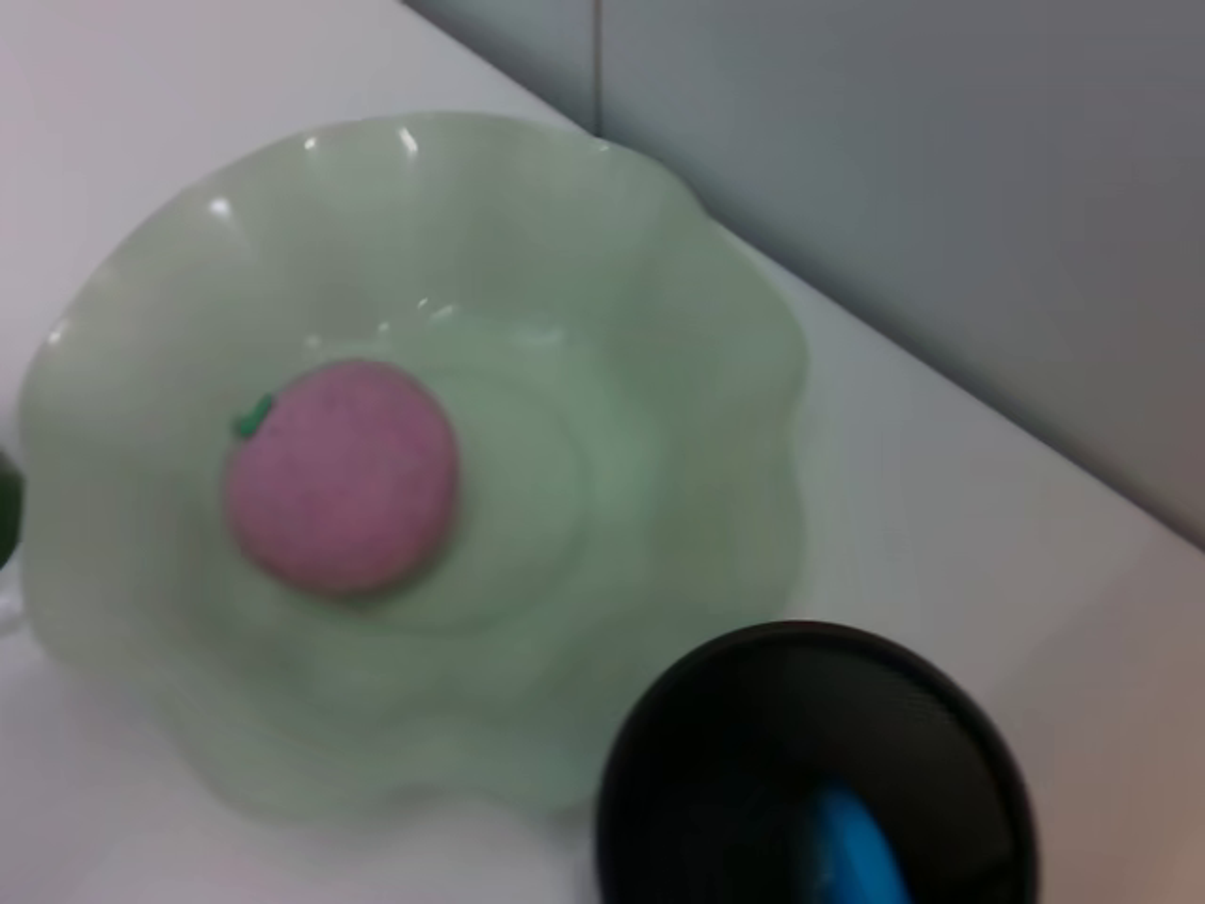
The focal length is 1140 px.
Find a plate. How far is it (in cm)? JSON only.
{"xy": [714, 341], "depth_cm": 33.9}
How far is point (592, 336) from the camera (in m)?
0.372
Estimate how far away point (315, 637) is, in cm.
33.3
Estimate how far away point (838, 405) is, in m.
0.377
